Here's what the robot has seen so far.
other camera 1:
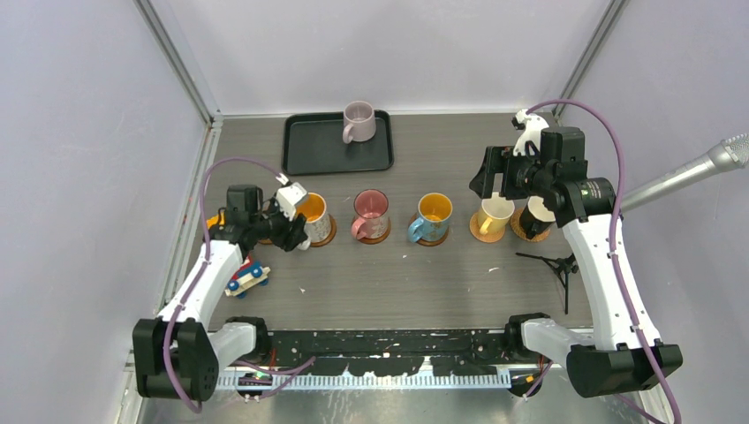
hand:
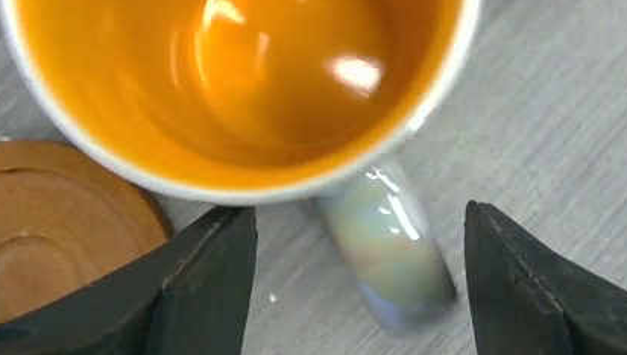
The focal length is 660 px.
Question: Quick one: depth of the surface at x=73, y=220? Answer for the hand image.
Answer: 0.246 metres

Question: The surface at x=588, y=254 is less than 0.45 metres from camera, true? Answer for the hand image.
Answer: Yes

